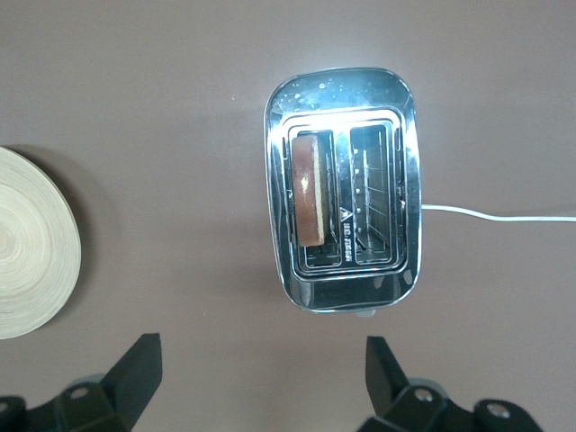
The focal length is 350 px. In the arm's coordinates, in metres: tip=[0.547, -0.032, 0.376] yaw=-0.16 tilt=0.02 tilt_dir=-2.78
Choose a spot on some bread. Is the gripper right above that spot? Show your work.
Bread: pixel (309, 152)
Where the gripper would land: (282, 250)
Offset right in the picture ~ 0.027 m
Offset up in the picture ~ 0.098 m
Picture right, in the arm's axes = (cos(yaw), sin(yaw)) = (cos(-0.16), sin(-0.16)) = (0.987, -0.159)
Picture up, in the arm's axes = (-sin(yaw), cos(yaw)) = (0.159, 0.987)
Move = offset right * picture right + offset up * picture up = 0.027 * (0.987, -0.159) + 0.098 * (0.159, 0.987) = (0.042, 0.092) m
Target = tip + move = (0.547, -0.032) + (0.042, 0.092) = (0.589, 0.060) m
Length of the move = sqrt(0.042**2 + 0.092**2) = 0.101 m
Lined up (within 0.02 m)? 0.101 >= 0.02, so no
